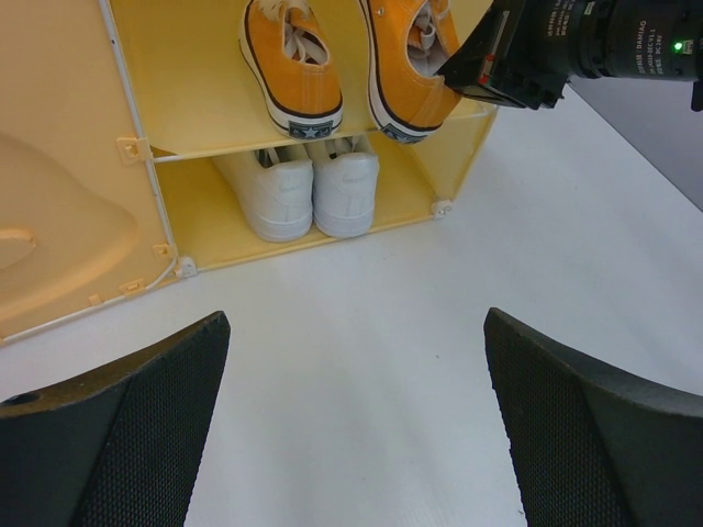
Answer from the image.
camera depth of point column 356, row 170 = 45.1 centimeters
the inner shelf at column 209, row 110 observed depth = 38.6 centimeters
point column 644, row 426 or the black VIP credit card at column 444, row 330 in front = black VIP credit card not visible
